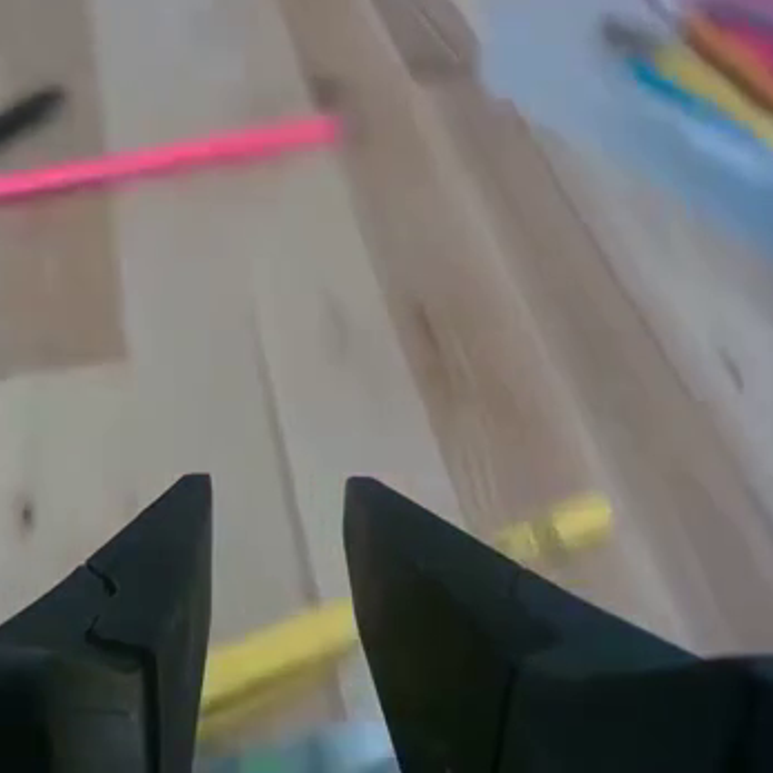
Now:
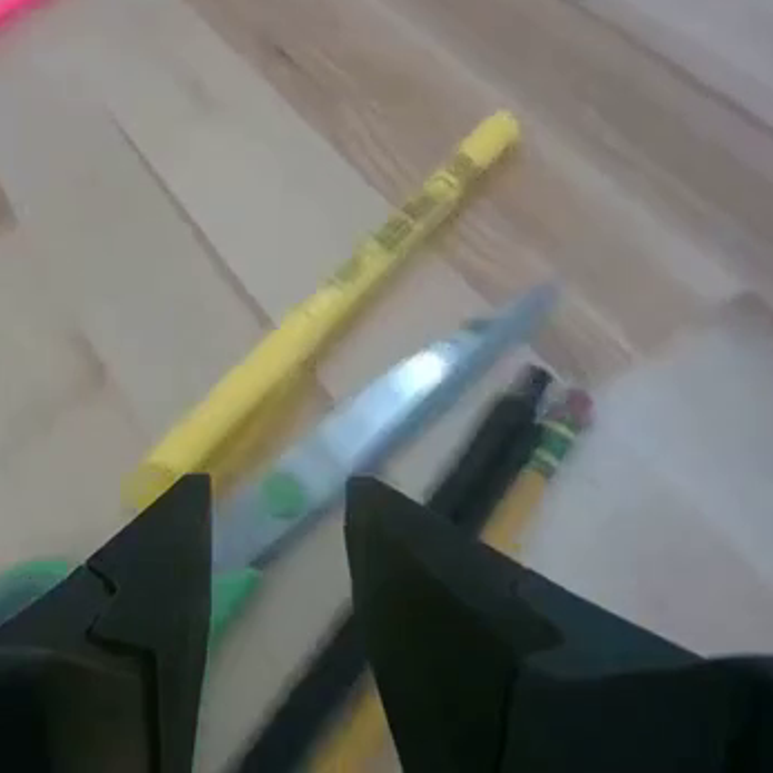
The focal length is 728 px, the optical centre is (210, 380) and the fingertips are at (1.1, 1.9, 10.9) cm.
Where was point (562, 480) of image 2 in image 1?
out of view
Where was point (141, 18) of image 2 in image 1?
[314, 228]
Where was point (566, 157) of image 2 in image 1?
[637, 550]
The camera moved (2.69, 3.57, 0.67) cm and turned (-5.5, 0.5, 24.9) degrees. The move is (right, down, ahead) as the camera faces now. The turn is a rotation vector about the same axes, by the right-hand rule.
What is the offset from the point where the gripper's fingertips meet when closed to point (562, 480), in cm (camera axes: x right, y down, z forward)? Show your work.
Match in image 1: out of view, so can't triangulate
Depth ~ 15.5 cm
Right of the camera = (x - centre x) * depth / focal length = (562 - 210) * 15.5 / 728 = 7.5 cm
Down from the camera = (y - centre y) * depth / focal length = (480 - 380) * 15.5 / 728 = 2.1 cm
Offset = (right, down, depth) - fingertips = (7.5, 2.1, 15.5) - (1.1, 1.9, 10.9) = (6.4, 0.2, 4.6) cm
If I closed now, would that point be between the fingertips? no
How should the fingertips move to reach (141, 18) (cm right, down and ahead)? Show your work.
Match in image 1: (314, 228)
Lens distortion: small
Without the rotation = (314, 228) rotated by (5.5, -0.5, -24.9) degrees = (220, 126)
Disparity in y = 126 - 18 = 108 px
Pixels from centre = 126 - 380 = -254 px
Depth = (focal length * move down - pixels from centre * move ahead) / disparity = (728 * 3.57 - (-254) * 0.67) / 108 = (2598.96 - (-170.18)) / 108 = 2769.14 / 108 = 25.6 cm
Right of the camera = (x - centre x) * depth / focal length = (141 - 210) * 25.6 / 728 = -2.4 cm
Down from the camera = (y - centre y) * depth / focal length = (18 - 380) * 25.6 / 728 = -12.7 cm
Offset = (right, down, depth) - fingertips = (-2.4, -12.7, 25.6) - (1.1, 1.9, 10.9) = (-3.5, -14.6, 14.7) cm
If I closed now, would that point be between the fingertips? no
